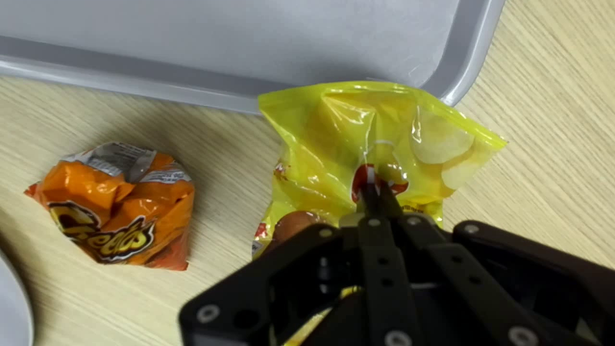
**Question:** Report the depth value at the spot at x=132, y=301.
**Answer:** I'd estimate 11.7 in.

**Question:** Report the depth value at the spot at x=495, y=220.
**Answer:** I'd estimate 11.0 in.

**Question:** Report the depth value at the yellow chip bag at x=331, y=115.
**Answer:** I'd estimate 6.6 in.

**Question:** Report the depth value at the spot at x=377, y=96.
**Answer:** I'd estimate 6.4 in.

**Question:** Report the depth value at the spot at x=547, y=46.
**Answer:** I'd estimate 9.0 in.

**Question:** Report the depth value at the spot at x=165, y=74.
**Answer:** I'd estimate 8.5 in.

